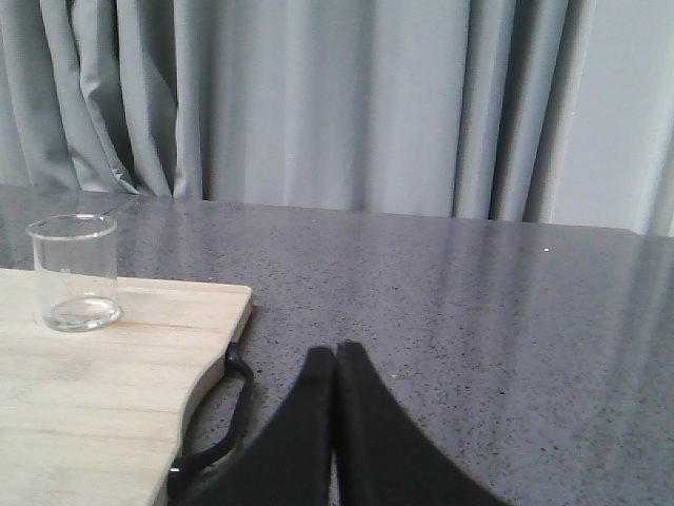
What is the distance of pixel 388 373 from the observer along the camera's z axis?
323mm

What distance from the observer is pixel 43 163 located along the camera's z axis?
2.295 feet

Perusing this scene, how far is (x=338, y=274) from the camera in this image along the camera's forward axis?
1.571ft

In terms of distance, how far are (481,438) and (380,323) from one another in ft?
0.435

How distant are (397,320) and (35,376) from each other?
9.36 inches

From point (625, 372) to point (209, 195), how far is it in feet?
1.831

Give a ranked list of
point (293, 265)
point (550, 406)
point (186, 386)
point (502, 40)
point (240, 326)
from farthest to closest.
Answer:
point (502, 40) > point (293, 265) > point (240, 326) > point (550, 406) > point (186, 386)

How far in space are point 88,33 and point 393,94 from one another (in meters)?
0.380

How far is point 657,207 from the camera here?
2.238ft

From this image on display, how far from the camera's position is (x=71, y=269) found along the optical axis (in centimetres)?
30.3

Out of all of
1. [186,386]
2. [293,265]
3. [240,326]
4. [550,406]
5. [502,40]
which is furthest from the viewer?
[502,40]

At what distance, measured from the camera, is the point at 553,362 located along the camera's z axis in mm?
352

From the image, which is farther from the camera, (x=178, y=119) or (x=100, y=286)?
(x=178, y=119)

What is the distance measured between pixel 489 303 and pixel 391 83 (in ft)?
1.154

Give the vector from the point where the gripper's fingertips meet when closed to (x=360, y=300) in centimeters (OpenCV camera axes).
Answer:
(1.6, 1.7, 30.8)

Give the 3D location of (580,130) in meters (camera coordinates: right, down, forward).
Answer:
(0.309, -0.144, 0.670)

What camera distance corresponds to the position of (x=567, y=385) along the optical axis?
12.82 inches

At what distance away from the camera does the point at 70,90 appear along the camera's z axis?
0.659 m

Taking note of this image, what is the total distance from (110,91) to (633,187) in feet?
2.269

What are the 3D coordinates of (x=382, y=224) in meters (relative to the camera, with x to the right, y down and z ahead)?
(0.053, -0.023, 0.653)

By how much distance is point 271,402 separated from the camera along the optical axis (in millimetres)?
289

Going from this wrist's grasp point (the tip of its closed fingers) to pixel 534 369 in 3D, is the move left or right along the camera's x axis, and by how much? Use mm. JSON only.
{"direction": "right", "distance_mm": 126}

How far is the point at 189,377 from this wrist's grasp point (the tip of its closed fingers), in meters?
0.180

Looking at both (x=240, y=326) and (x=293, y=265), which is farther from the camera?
(x=293, y=265)

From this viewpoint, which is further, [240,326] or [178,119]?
[178,119]

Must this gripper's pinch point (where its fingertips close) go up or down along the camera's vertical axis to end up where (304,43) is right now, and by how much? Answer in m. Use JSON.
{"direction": "up", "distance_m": 0.278}

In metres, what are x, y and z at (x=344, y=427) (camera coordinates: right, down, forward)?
(0.001, 0.031, 0.087)
